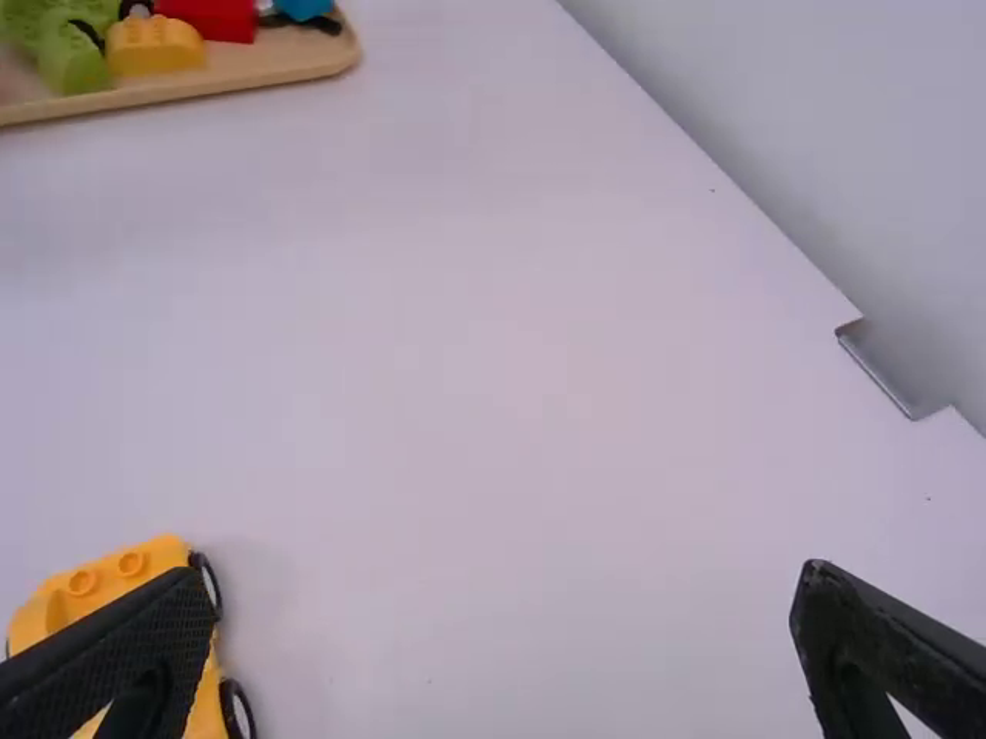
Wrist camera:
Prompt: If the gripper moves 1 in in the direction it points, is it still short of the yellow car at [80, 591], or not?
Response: Yep.

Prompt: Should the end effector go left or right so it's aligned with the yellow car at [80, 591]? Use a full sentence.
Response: Relative to the gripper, the yellow car at [80, 591] is on the left.

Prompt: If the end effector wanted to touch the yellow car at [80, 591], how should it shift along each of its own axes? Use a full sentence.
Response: In the gripper's own frame, the offset from the fingertips to the yellow car at [80, 591] is 5.7 in to the left, 3.4 in down and 3.3 in forward.

